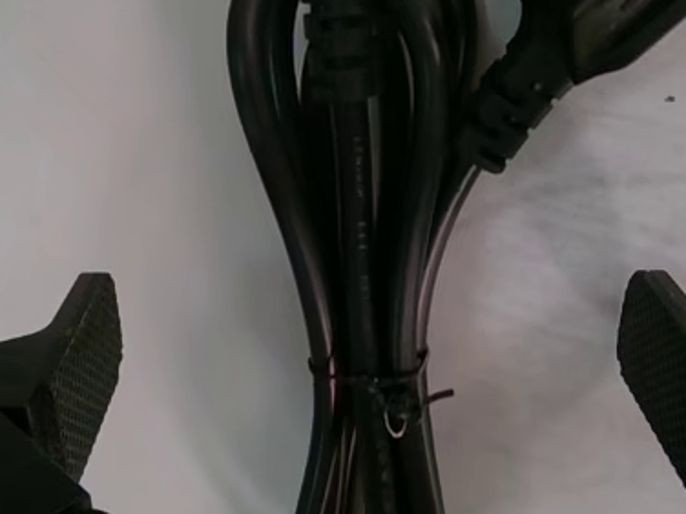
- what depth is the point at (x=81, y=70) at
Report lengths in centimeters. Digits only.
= 18.6
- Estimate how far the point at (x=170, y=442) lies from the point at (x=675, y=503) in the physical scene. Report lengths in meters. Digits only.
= 0.126
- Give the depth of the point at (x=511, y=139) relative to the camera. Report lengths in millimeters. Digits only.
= 137
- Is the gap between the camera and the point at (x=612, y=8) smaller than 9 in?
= yes
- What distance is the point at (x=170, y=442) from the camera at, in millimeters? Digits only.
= 215
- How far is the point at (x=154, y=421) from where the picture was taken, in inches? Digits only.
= 8.4
